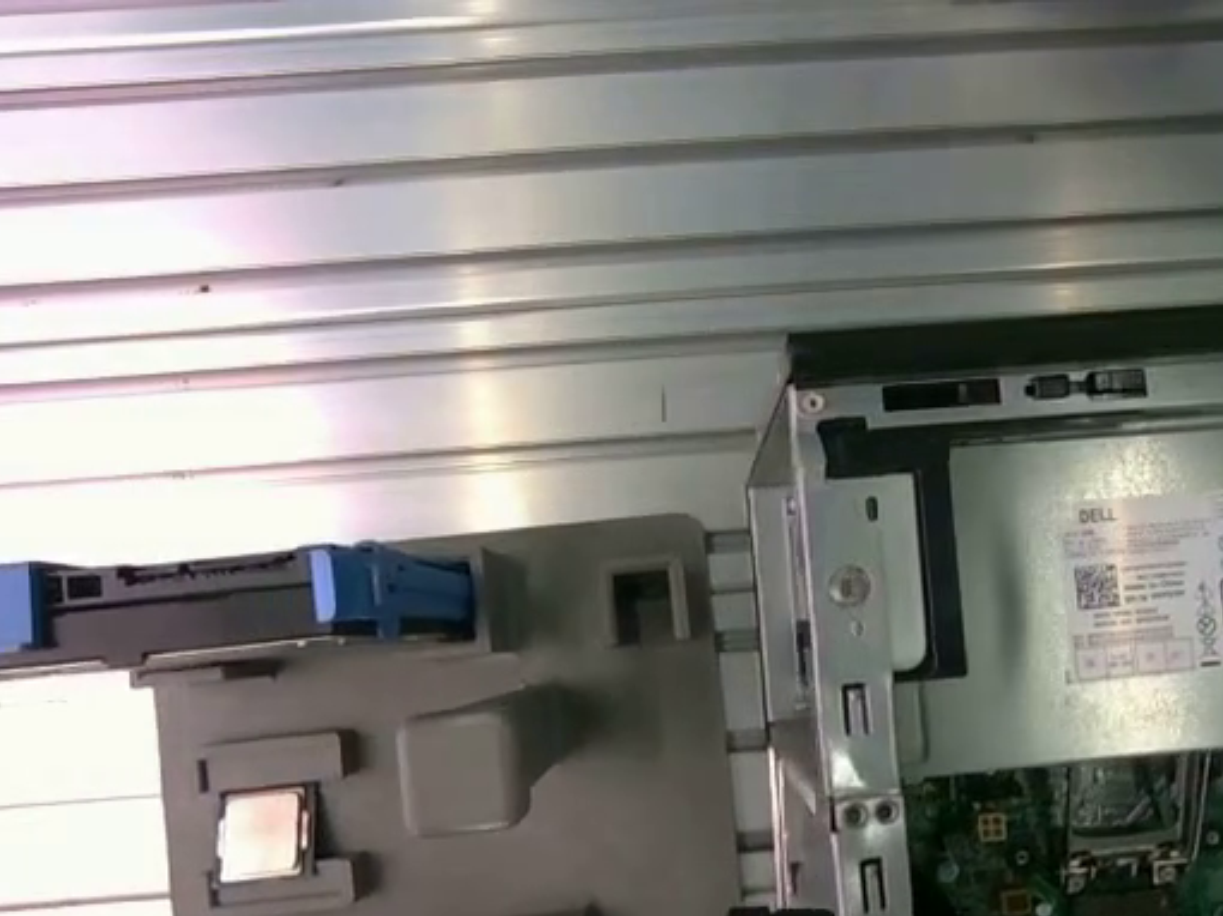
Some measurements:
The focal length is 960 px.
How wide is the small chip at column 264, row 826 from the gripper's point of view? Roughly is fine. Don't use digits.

three centimetres

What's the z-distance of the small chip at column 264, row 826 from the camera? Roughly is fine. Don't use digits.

thirty-six centimetres

